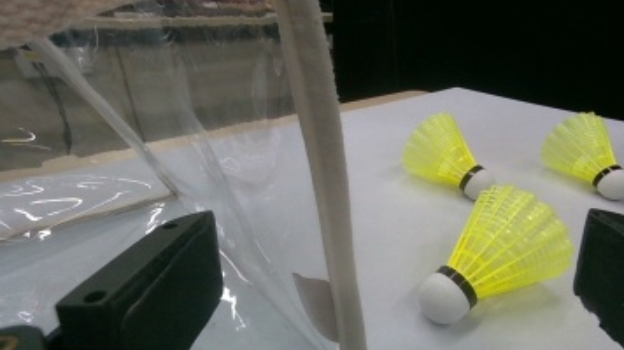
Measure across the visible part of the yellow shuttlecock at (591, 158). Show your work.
Actual size ≈ 5.0 cm
Edges: (580, 179), (606, 131)
Apparent size = √((606 - 580)² + (179 - 131)²) = 55 px
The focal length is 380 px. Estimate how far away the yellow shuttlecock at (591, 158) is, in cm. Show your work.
Distance from the camera = focal length × actual size / apparent size = 380 × 5.0 / 55 = 34.5 cm
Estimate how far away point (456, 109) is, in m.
0.581
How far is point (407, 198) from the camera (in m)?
0.330
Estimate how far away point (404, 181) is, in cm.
36.0
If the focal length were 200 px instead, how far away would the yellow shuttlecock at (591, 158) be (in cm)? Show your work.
Distance from the camera = focal length × actual size / apparent size = 200 × 5.0 / 55 = 18.2 cm
